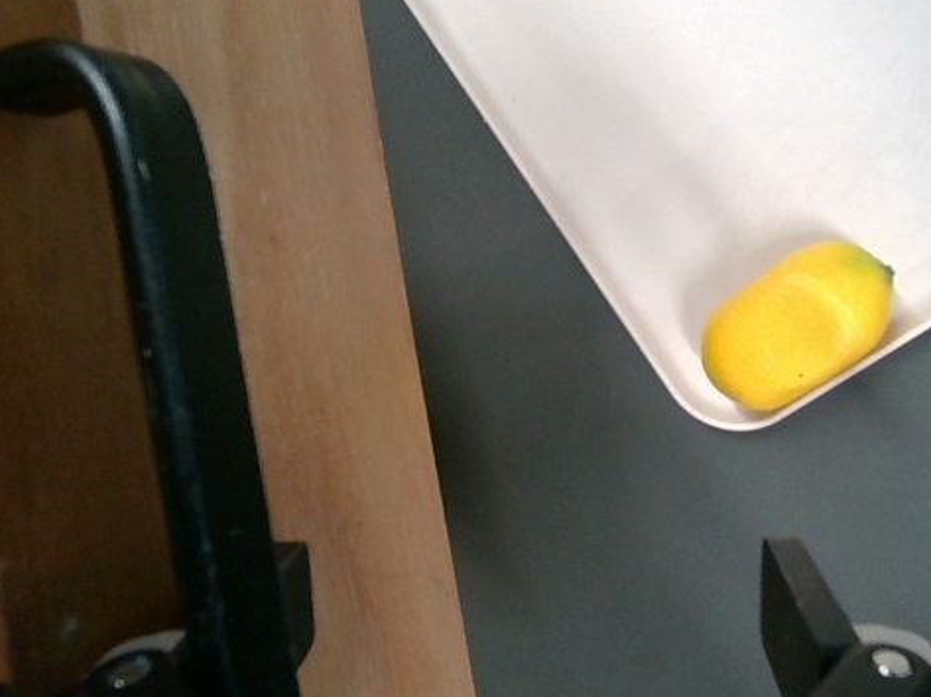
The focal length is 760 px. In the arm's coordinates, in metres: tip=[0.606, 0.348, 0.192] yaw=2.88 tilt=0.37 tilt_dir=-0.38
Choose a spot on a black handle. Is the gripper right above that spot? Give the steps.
Black handle: at (239, 664)
Going straight down, the gripper lands at: (708, 385)
Error right in the picture ≈ -0.019 m
Error up in the picture ≈ 0.003 m
Picture right, in the arm's axes = (cos(yaw), sin(yaw)) = (cos(2.88), sin(2.88)) = (-0.966, 0.259)
Picture up, in the arm's axes = (-sin(yaw), cos(yaw)) = (-0.259, -0.966)
Move = error right × picture right + error up × picture up = -0.019 × (-0.966, 0.259) + 0.003 × (-0.259, -0.966) = (0.018, -0.008) m
Target = tip + move = (0.606, 0.348) + (0.018, -0.008) = (0.624, 0.340) m
Distance to move = √(0.018² + (-0.008)²) = 0.01970 m
Lined up (within 0.02 m)? 0.01970 < 0.02, so yes
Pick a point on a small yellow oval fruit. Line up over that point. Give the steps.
Small yellow oval fruit: at (811, 316)
Going straight down, the gripper lands at: (708, 385)
Error right in the picture ≈ 0.042 m
Error up in the picture ≈ 0.031 m
Picture right, in the arm's axes = (cos(yaw), sin(yaw)) = (cos(2.88), sin(2.88)) = (-0.966, 0.259)
Picture up, in the arm's axes = (-sin(yaw), cos(yaw)) = (-0.259, -0.966)
Move = error right × picture right + error up × picture up = 0.042 × (-0.966, 0.259) + 0.031 × (-0.259, -0.966) = (-0.049, -0.019) m
Target = tip + move = (0.606, 0.348) + (-0.049, -0.019) = (0.557, 0.329) m
Distance to move = √((-0.049)² + (-0.019)²) = 0.053 m
Lined up already (within 0.02 m)? 0.053 ≥ 0.02, so no
